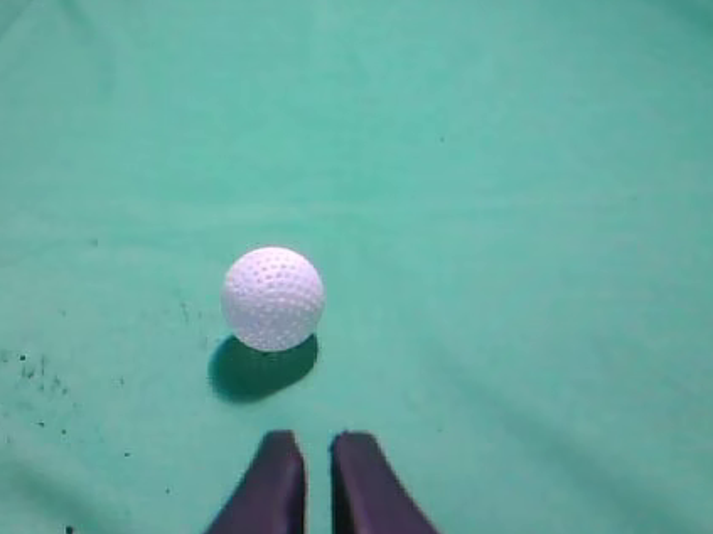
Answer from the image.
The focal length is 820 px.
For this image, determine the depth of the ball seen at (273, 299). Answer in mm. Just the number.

300

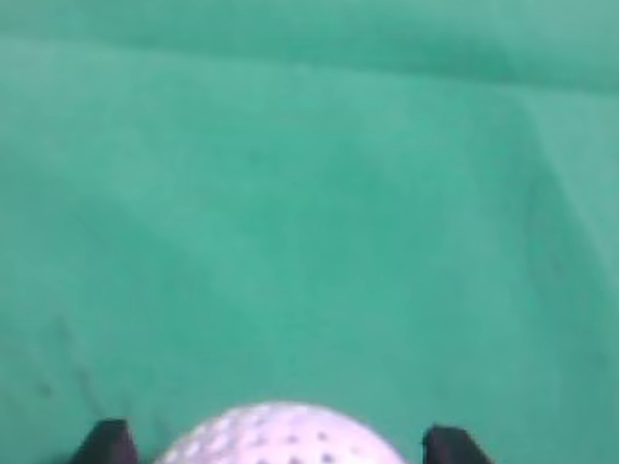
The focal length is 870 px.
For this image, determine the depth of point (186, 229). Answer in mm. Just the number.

157

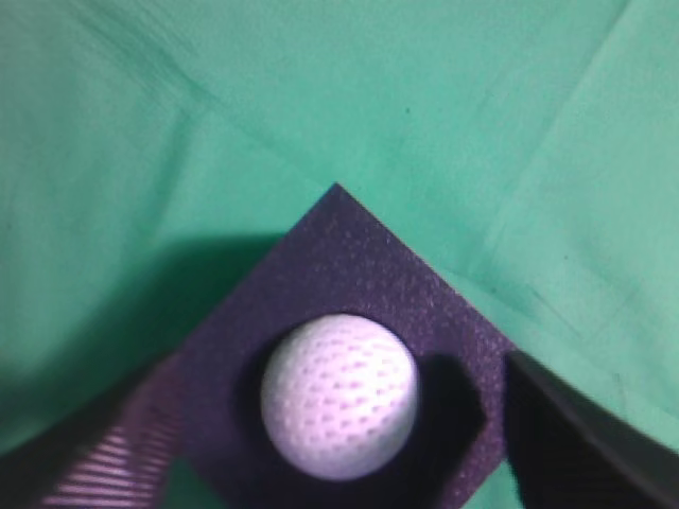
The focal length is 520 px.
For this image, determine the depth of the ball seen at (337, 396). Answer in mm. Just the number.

124

